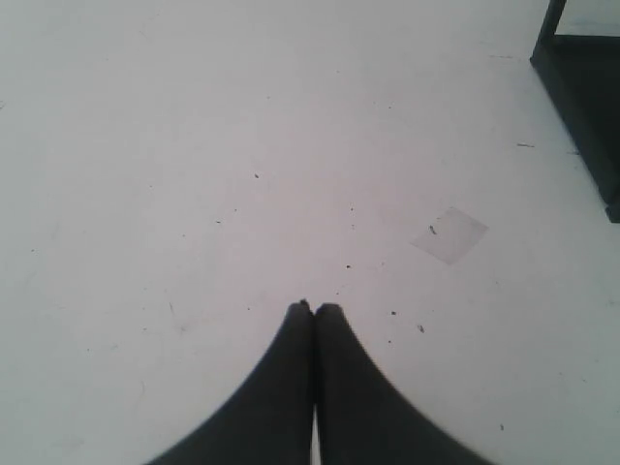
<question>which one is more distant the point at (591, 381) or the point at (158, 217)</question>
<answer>the point at (158, 217)</answer>
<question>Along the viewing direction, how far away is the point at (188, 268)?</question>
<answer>around 0.312 m</answer>
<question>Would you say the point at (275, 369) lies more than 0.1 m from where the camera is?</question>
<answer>no</answer>
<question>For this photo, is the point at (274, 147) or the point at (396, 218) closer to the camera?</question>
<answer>the point at (396, 218)</answer>
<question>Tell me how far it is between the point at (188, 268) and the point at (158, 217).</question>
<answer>around 0.058 m</answer>
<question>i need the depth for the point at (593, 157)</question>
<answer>around 0.376 m</answer>
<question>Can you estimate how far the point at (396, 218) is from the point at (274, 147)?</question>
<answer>around 0.125 m</answer>
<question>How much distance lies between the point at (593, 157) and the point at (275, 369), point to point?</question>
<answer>around 0.376 m</answer>
